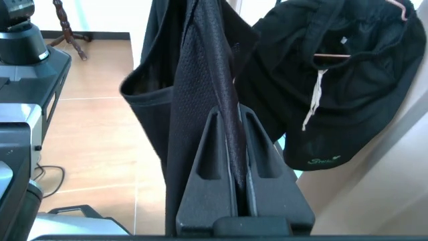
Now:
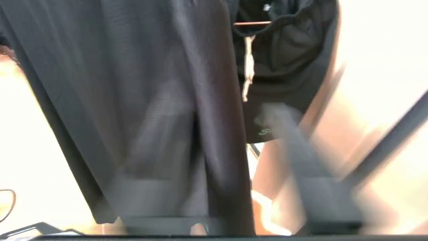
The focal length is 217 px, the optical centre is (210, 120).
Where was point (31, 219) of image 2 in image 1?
[76, 198]
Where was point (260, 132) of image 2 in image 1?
[309, 161]
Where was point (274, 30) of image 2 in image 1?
[349, 65]
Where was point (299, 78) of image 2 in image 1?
[364, 114]
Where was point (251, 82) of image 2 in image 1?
[313, 113]
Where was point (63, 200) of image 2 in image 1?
[104, 186]
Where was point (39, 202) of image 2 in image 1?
[84, 184]
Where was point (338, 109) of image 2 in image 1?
[401, 152]
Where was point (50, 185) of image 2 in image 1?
[94, 169]
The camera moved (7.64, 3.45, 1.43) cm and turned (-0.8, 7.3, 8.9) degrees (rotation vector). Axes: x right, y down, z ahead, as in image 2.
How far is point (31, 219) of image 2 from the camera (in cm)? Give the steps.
Match in image 1: (76, 198)
Lens distortion: small
Corrected for the turn = (76, 198) rotated by (0.8, -7.3, -8.9) degrees = (51, 225)
Parallax in x = 51 - 31 = 20 px
Pixels from centre = 51 - 210 = -159 px
Depth = (focal length * move right - pixels from centre * move ahead) / parallax = (217 * 7.64 - (-159) * 1.43) / 20 = (1657.88 - (-227.37)) / 20 = 1885.25 / 20 = 94.3 cm
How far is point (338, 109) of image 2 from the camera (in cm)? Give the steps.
Match in image 1: (401, 152)
Lens distortion: too large to triangulate
Estimated depth: about 62.1 cm
